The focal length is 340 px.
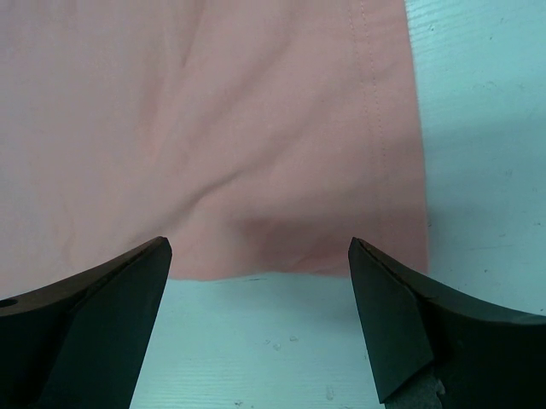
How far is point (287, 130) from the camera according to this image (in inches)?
7.47

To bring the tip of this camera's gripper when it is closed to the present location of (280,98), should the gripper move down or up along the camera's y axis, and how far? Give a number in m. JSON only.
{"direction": "up", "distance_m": 0.078}

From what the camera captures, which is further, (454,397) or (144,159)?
(144,159)

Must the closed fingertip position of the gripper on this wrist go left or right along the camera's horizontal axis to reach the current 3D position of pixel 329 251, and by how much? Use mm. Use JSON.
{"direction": "right", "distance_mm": 41}

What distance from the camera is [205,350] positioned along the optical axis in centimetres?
26.0

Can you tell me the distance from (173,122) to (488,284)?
20.9 centimetres

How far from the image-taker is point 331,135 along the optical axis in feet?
0.607

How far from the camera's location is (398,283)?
0.095m

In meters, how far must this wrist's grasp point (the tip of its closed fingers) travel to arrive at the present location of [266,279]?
0.082

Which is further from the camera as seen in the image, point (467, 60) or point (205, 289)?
point (205, 289)

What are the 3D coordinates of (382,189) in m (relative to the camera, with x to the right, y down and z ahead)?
(0.061, -0.011, 0.187)

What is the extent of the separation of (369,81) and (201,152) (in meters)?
0.105

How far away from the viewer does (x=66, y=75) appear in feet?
0.694

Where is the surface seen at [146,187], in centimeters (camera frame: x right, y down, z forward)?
(-8.5, -1.5, 22.3)

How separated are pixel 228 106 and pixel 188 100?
2.5 centimetres

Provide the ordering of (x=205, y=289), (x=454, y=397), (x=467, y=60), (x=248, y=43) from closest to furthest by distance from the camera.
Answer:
(x=454, y=397) → (x=467, y=60) → (x=248, y=43) → (x=205, y=289)

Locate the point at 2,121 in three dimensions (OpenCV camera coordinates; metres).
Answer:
(-0.193, -0.063, 0.235)

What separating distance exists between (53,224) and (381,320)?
250 millimetres

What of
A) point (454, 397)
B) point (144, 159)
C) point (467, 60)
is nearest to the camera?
point (454, 397)

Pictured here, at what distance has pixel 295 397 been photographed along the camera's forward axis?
25.3cm

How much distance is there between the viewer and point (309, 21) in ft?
0.555

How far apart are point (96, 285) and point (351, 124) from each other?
0.471 ft

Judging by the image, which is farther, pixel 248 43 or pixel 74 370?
pixel 248 43

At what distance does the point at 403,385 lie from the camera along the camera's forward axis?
0.091 metres

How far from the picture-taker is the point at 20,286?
0.939ft

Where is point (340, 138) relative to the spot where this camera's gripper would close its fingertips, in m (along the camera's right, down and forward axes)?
(0.044, -0.056, 0.035)

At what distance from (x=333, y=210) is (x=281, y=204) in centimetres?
3.2
